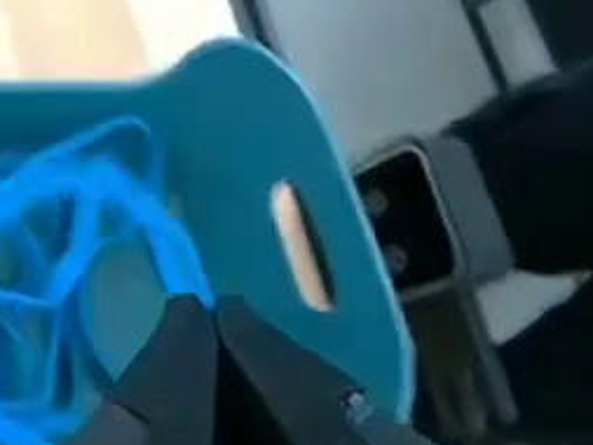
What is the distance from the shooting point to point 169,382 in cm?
7.7

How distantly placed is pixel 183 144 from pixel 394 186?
0.07m

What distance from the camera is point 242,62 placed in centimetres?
18.3

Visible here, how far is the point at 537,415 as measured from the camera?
0.88 meters

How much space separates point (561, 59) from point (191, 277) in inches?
81.84

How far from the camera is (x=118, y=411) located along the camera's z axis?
2.77 inches

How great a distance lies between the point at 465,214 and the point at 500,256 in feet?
0.06

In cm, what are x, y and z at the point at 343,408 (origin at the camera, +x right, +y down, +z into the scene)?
(0.4, 1.8, 7.5)

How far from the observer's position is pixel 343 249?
0.611 ft

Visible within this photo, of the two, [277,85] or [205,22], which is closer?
[277,85]

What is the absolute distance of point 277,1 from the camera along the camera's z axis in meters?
1.63

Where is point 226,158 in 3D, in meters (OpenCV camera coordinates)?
(-0.019, -0.017, 0.198)

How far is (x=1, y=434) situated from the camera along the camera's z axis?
144mm

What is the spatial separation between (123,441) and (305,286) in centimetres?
13.1

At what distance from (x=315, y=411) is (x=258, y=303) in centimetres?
12.7

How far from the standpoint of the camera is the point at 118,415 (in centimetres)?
6.9

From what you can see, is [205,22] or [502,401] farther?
[205,22]

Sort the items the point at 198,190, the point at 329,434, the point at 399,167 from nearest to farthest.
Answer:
the point at 329,434
the point at 198,190
the point at 399,167

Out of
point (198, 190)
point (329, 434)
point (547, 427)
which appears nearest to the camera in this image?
point (329, 434)

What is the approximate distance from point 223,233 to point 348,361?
0.160 feet

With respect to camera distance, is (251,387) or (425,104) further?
(425,104)

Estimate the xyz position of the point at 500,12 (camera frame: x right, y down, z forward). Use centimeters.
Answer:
(52.7, -56.1, 217.0)

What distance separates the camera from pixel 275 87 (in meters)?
0.19
